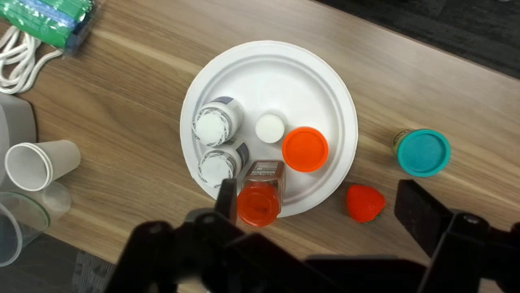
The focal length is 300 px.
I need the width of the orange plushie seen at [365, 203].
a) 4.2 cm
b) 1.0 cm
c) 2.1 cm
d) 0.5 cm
a
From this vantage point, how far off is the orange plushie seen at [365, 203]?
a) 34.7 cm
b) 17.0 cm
a
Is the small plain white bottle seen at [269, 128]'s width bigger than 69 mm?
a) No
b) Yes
a
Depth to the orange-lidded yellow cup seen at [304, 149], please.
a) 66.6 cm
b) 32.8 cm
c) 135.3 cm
b
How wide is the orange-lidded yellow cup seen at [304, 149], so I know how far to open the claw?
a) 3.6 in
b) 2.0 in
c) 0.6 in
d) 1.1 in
b
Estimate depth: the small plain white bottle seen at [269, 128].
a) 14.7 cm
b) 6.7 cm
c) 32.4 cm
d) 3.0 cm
c
